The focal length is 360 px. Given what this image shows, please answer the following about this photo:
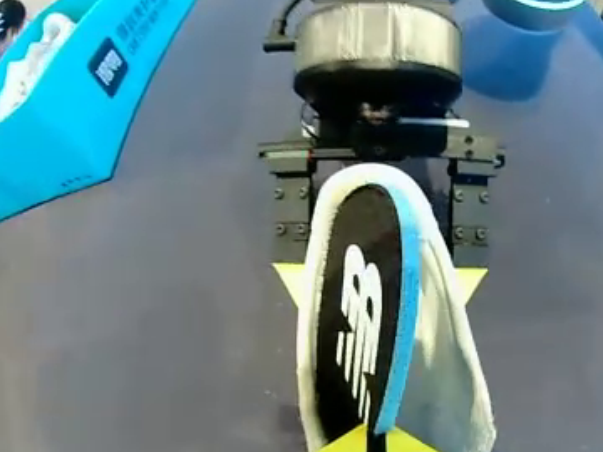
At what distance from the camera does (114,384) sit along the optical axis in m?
0.245

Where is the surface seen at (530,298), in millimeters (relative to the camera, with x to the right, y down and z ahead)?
(157, 46, 205)

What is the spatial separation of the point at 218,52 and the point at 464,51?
28.0 centimetres

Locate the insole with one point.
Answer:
(354, 325)

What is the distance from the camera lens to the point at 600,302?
0.189 m

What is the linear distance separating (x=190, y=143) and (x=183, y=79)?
0.114 meters

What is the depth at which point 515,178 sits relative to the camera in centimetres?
24.6

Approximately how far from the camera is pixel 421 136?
6.57 inches

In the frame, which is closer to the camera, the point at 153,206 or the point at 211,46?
the point at 153,206

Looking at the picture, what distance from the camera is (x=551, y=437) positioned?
160mm

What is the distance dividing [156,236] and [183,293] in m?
0.062

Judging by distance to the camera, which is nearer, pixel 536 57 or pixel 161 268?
pixel 161 268

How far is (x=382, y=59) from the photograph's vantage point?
107mm

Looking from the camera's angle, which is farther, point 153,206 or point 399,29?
point 153,206

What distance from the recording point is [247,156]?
0.305m

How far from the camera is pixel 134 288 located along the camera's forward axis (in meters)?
0.276

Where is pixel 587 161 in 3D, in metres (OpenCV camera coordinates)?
(0.248, -0.072, 0.240)

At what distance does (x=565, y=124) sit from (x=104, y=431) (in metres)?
0.498
